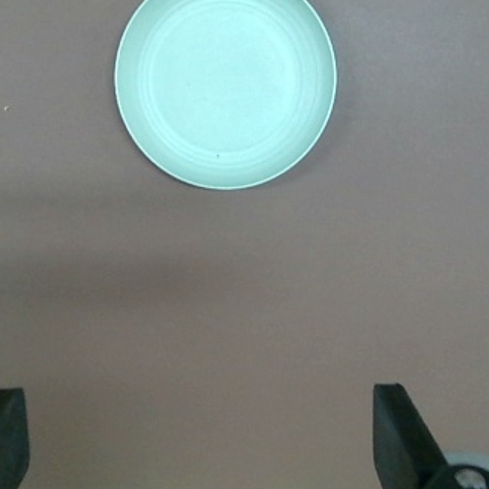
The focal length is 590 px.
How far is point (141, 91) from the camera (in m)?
0.61
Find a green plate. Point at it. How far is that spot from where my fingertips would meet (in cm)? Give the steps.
Where the fingertips would meet: at (200, 397), depth ~ 16.4 cm
Green plate: at (227, 67), depth ~ 61.2 cm
Forward = object depth - fingertip depth = 61.2 - 16.4 = 44.8 cm
Right of the fingertips ~ -0.2 cm
Down from the fingertips ~ -18.0 cm
Distance = sqrt(forward**2 + right**2 + down**2) = sqrt(44.8**2 + (-0.2)**2 + (-18.0)**2) = 48.3 cm
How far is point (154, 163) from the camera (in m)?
0.63
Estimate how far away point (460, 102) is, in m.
0.62
